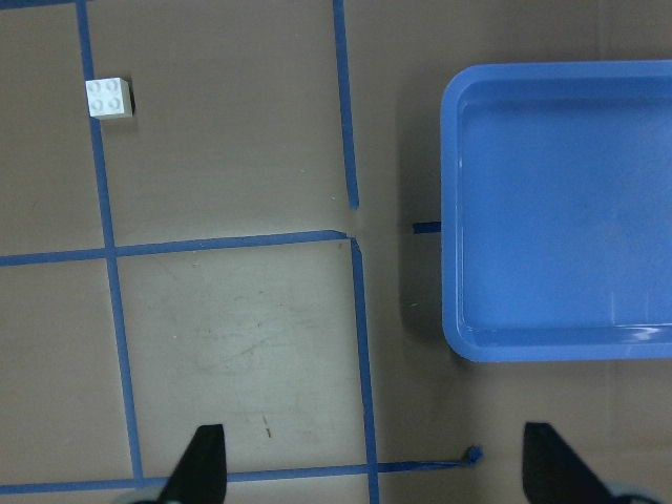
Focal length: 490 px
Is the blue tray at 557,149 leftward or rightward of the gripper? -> Right
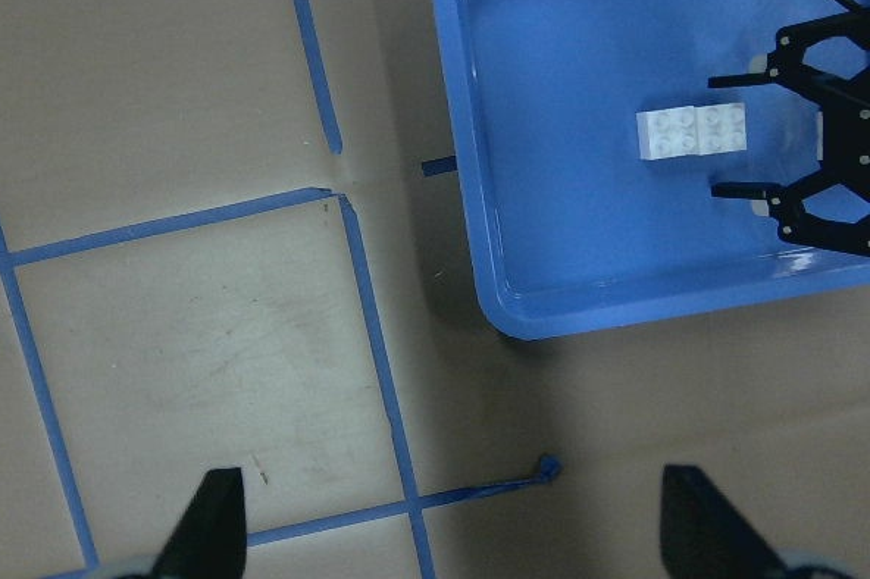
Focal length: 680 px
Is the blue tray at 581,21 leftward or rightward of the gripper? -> Right
